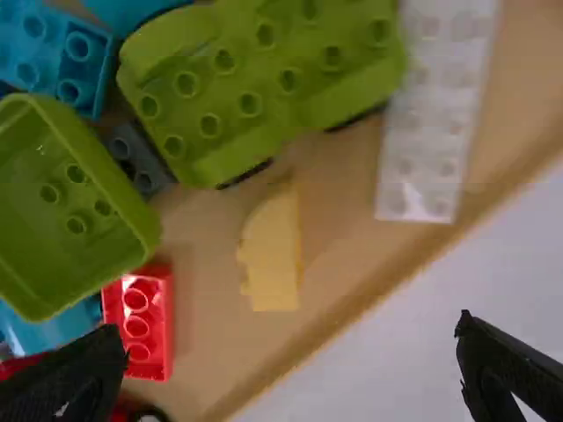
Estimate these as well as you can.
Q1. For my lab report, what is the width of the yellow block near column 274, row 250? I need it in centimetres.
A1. Around 2.6 cm.

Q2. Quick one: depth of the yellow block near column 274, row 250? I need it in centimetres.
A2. Around 13.6 cm.

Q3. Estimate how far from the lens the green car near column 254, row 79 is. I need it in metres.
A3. Around 0.122 m.

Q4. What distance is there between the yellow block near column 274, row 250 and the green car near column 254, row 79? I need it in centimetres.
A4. Around 6.4 cm.

